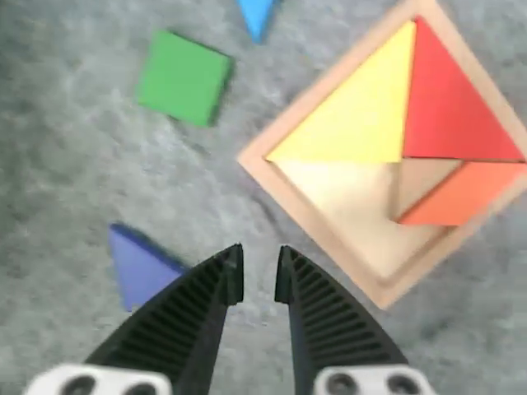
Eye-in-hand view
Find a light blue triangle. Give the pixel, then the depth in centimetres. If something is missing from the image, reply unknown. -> 256,12, 17.6 cm
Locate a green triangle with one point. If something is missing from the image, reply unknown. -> unknown
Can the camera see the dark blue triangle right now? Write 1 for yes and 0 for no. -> 1
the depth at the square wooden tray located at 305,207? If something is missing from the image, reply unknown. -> 19.5 cm.
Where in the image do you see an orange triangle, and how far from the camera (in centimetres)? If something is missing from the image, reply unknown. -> 461,193, 19.7 cm
